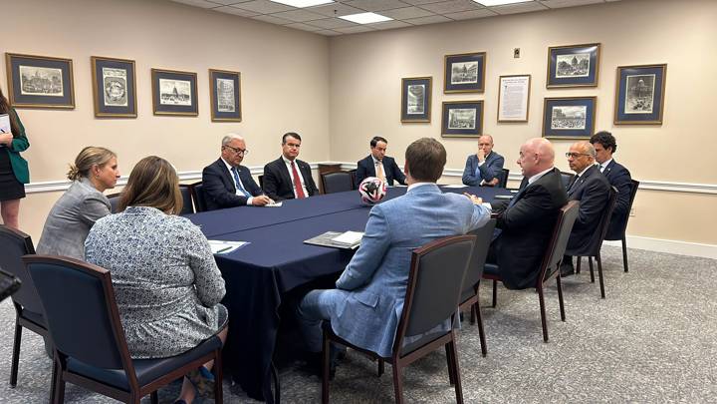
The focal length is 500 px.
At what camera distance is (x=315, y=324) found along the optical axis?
257 centimetres

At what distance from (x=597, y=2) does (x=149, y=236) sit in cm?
549

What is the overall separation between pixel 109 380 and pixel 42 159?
12.3ft

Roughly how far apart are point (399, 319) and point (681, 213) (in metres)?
4.76

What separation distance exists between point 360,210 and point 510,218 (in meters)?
1.08

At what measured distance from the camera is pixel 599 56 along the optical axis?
5598 millimetres

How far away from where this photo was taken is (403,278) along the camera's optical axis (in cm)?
199

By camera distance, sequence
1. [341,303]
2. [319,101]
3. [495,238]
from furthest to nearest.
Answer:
[319,101], [495,238], [341,303]

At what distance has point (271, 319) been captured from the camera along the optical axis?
2.19m

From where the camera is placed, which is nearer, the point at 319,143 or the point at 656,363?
the point at 656,363

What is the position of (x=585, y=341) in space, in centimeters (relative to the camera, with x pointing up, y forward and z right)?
(-86, 311, 140)

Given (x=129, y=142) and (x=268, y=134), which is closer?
(x=129, y=142)

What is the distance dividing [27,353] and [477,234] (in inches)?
103

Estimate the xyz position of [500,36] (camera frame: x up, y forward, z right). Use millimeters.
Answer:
(2032, 6191, 1745)

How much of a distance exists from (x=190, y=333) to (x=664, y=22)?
5568mm

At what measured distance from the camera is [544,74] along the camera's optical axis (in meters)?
5.96

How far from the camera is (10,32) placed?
4414 millimetres

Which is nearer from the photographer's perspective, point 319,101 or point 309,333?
point 309,333

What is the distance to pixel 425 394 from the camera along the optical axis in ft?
8.09

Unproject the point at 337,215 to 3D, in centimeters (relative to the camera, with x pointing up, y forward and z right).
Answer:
(-9, 339, -14)

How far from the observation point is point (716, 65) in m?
5.05

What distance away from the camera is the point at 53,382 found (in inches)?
84.7

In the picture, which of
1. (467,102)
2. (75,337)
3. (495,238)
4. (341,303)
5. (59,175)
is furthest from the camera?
(467,102)
